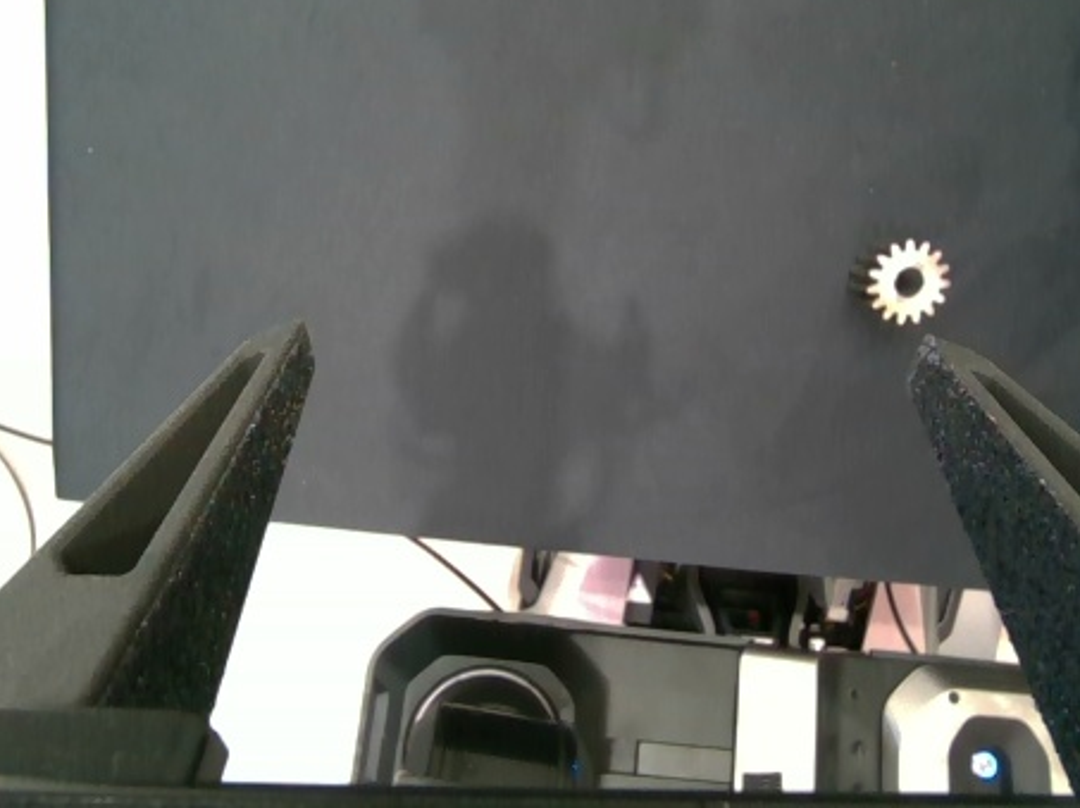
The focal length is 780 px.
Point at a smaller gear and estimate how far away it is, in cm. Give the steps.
Location: (900, 280)
Edges: (869, 302), (939, 262)
Span in the image = √((939 − 869)² + (302 − 262)²) = 81 px
True span ≈ 3.9 cm
Distance from the camera = focal length × true span / span in the image = 780 × 3.9 / 81 = 37.6 cm
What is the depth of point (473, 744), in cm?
33.9
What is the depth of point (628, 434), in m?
0.424
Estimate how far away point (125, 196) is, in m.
0.385
